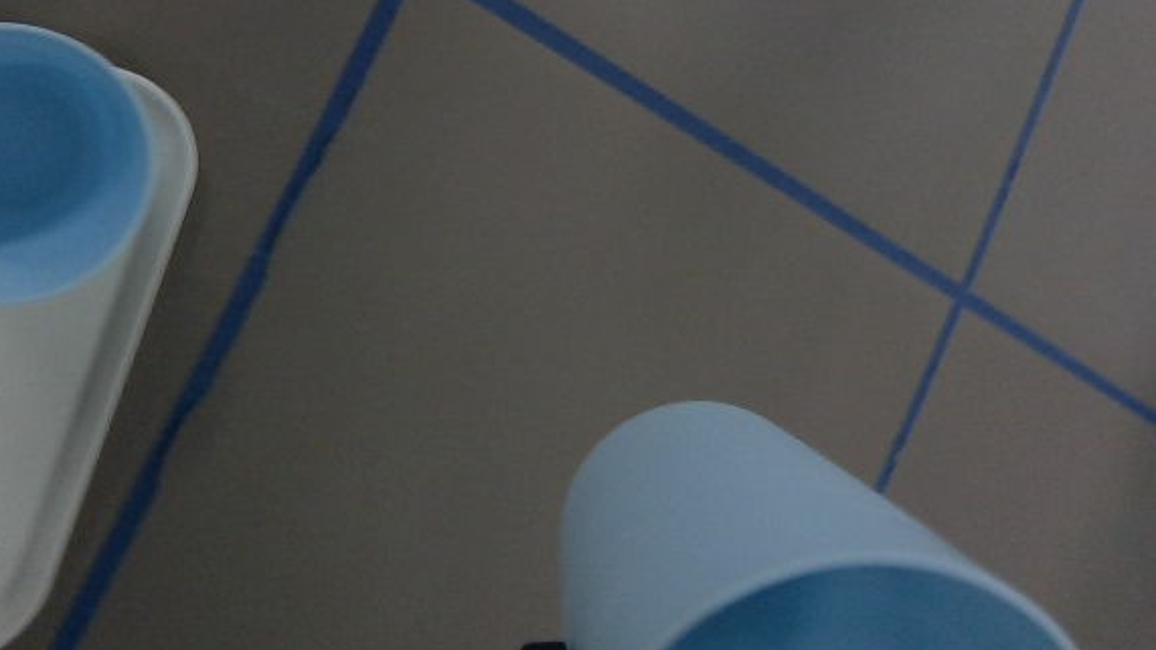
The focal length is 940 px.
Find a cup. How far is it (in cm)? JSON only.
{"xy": [7, 156], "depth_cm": 31.3}
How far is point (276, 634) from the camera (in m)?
0.40
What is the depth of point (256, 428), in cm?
39.3
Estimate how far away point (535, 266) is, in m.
0.46
